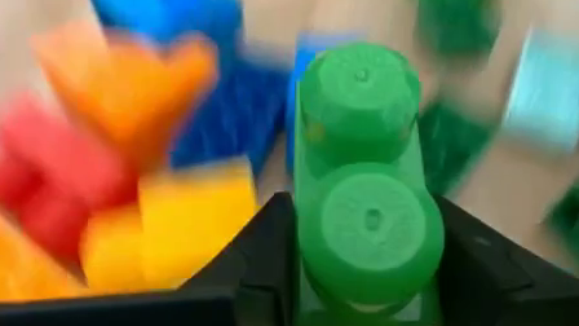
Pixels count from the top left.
<question>The spot at [283, 256] is it farther from camera than the spot at [98, 278]? Answer yes or no.</question>
<answer>No.</answer>
<question>The studs at [357, 100] is it farther from camera than the spot at [177, 236]? Answer yes or no.</question>
<answer>No.</answer>
<question>The spot at [60, 142] is it farther from camera than the green brick at [362, 210]? Answer yes or no.</question>
<answer>Yes.</answer>
<question>Along the viewing direction, how far away is the spot at [304, 260] in millimeters?</question>
<answer>78</answer>
<question>Report the depth value at the spot at [352, 118]. Answer in millimeters.</question>
<answer>84</answer>
<question>please estimate depth for the spot at [328, 246]
Answer in millimeters.</question>
<answer>72</answer>
